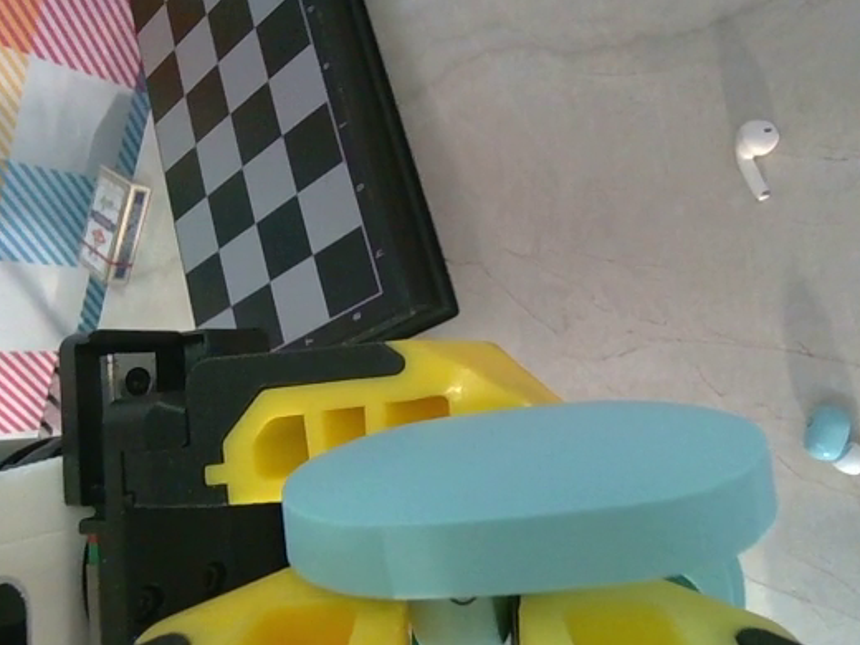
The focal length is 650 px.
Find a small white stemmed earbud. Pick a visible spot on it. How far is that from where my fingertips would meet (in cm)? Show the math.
Where the fingertips would meet: pixel (460, 564), depth ≈ 9.3 cm
Small white stemmed earbud: pixel (758, 136), depth ≈ 27.1 cm
Forward = object depth - fingertip depth = 27.1 - 9.3 = 17.8 cm
Right of the fingertips ≈ 12.8 cm
Down from the fingertips ≈ -11.2 cm
Distance = sqrt(forward^2 + right^2 + down^2) = sqrt(17.8^2 + 12.8^2 + (-11.2)^2) = 24.6 cm
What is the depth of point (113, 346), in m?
0.131
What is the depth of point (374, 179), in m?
0.350
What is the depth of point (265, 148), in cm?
39.9
